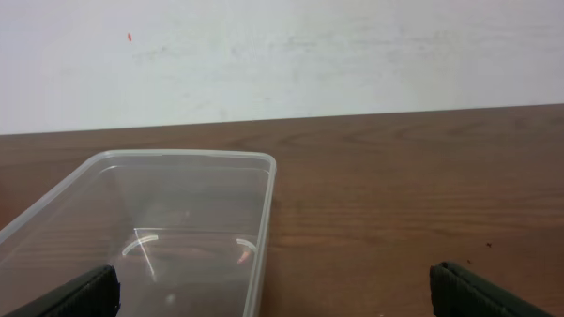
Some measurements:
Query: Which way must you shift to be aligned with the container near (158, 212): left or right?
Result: left
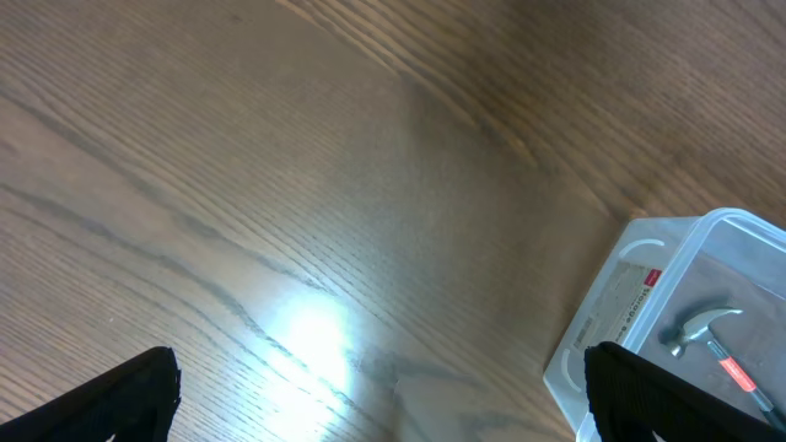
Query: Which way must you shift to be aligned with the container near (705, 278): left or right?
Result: right
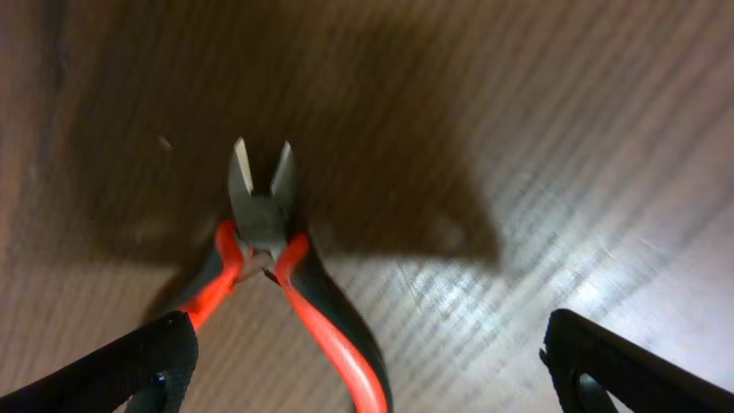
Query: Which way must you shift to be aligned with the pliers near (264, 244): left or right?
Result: left
